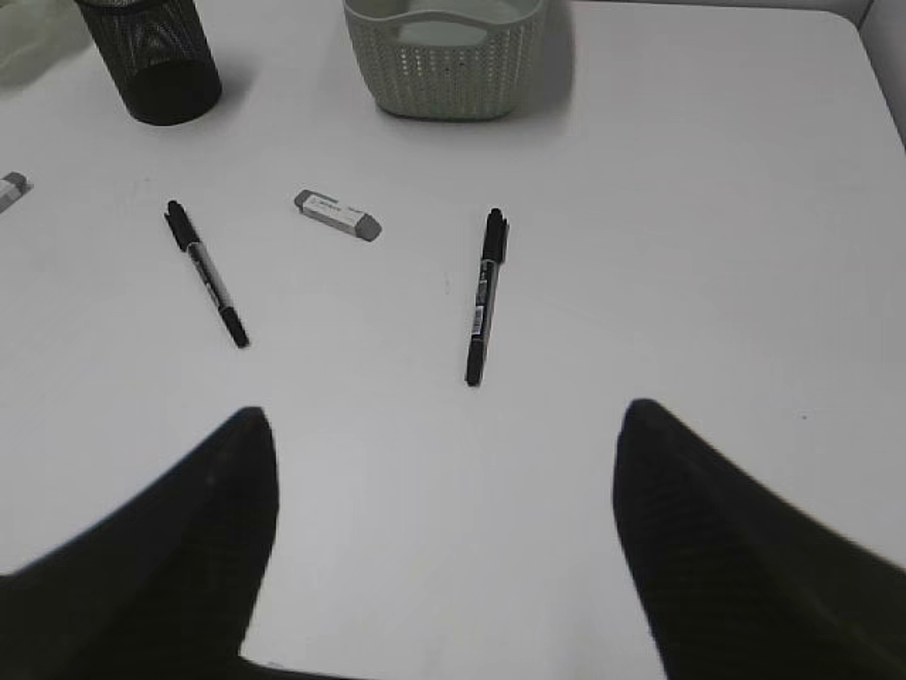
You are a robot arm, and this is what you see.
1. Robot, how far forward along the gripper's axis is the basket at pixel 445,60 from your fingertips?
17 inches or so.
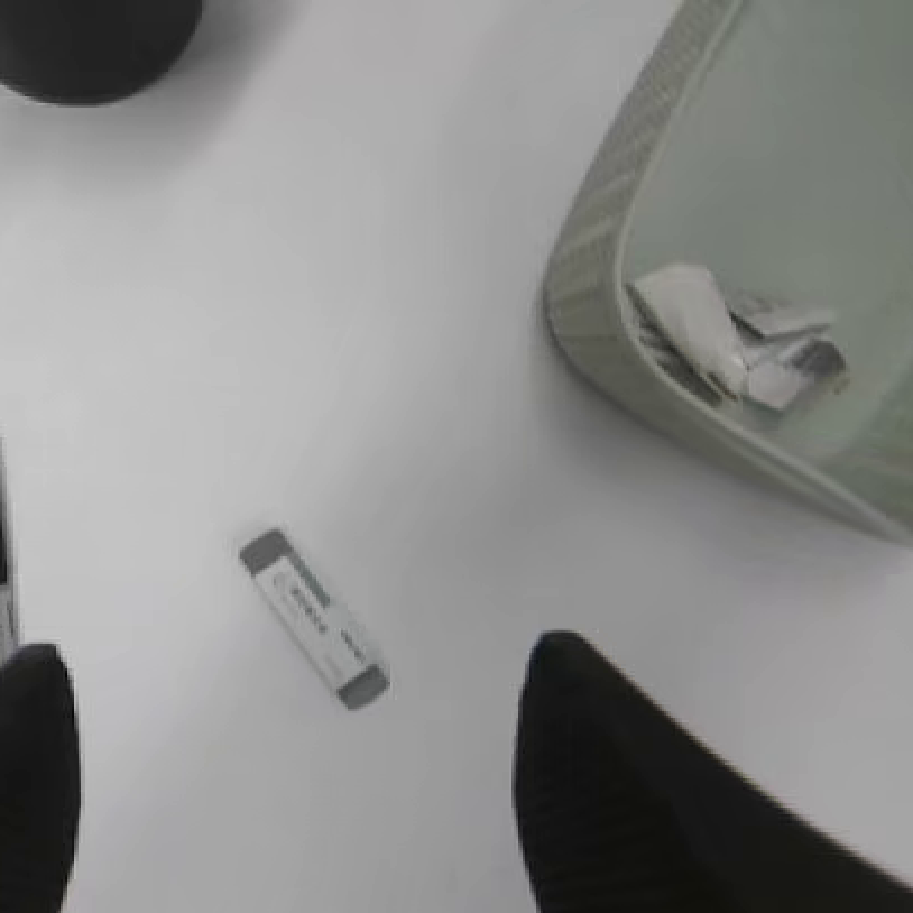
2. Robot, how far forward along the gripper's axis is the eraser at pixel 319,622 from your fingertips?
7 inches or so.
